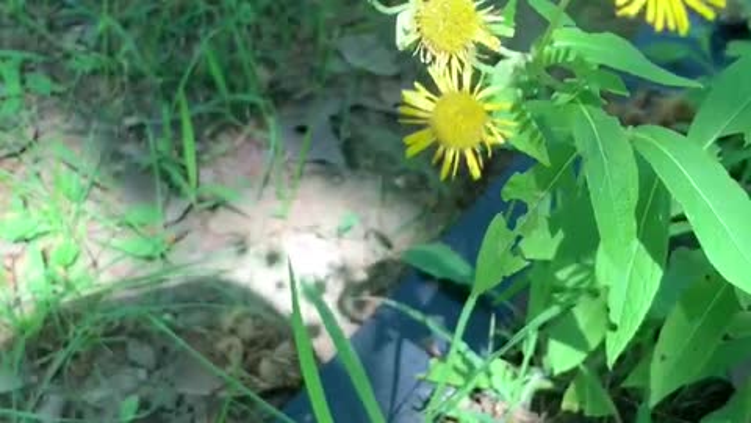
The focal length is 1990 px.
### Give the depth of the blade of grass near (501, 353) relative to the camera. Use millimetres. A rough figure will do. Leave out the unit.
689

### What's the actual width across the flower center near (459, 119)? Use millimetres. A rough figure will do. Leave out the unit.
17

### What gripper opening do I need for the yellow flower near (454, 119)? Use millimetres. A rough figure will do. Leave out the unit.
32

